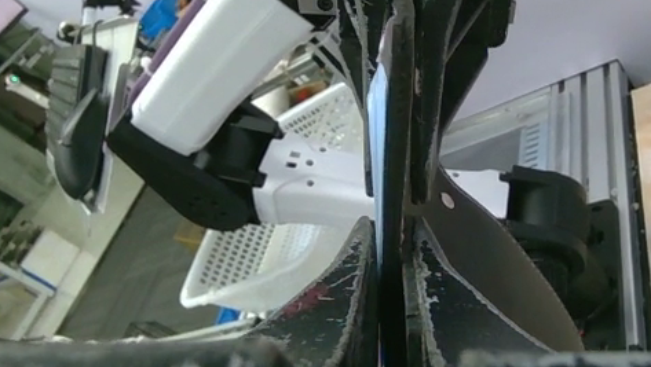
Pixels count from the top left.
closest to lens, point (x=306, y=261) or point (x=497, y=43): point (x=497, y=43)
measured depth of point (x=37, y=210) (cm): 488.4
point (x=620, y=128) vs point (x=505, y=114) nearer: point (x=620, y=128)
point (x=511, y=14) depth value (cm): 20.4
Euclidean point (x=497, y=43)–point (x=37, y=210) (cm): 518.5
depth of point (x=603, y=118) (cm): 63.4
dist point (x=511, y=14) to point (x=620, y=128) (cm): 47.8
